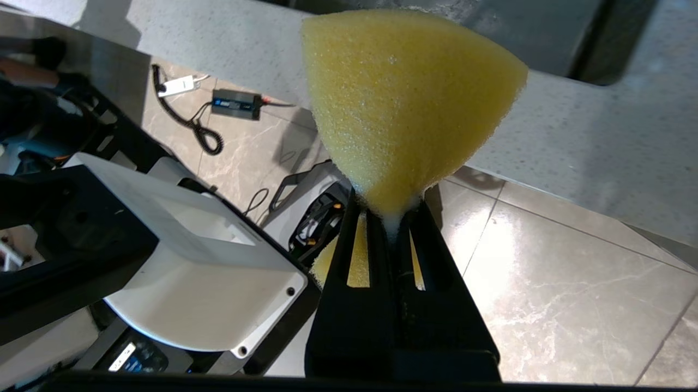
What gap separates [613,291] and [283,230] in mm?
1102

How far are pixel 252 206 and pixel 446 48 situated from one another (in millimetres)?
1592

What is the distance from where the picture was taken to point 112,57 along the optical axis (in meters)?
1.91

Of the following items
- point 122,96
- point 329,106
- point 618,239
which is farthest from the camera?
point 122,96

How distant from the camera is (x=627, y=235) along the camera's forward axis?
3.485ft

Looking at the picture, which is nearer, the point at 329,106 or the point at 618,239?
the point at 329,106

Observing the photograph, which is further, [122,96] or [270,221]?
[122,96]

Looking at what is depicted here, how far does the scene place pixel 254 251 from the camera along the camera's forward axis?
1.356 ft

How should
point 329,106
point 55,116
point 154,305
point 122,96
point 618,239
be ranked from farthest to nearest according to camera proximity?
point 122,96, point 618,239, point 55,116, point 154,305, point 329,106

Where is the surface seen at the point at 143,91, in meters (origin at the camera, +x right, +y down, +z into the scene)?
(-1.088, -0.546, 1.830)

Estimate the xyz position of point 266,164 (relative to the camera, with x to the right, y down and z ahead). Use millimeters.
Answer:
(-376, -142, 1570)

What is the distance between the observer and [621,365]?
1114mm

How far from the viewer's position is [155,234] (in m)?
0.26

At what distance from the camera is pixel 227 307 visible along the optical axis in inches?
14.10

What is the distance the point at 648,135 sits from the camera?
0.30 m

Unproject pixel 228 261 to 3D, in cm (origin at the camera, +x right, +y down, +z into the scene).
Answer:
(-11.0, 5.9, 31.5)

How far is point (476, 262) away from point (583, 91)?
103.3cm

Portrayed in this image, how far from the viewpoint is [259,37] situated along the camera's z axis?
1.401ft

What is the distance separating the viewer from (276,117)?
1539 millimetres

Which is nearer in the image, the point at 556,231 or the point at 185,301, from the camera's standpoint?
the point at 185,301

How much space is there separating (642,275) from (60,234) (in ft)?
4.53

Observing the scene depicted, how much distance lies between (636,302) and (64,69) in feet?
9.66

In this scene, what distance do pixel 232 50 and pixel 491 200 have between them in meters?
1.02
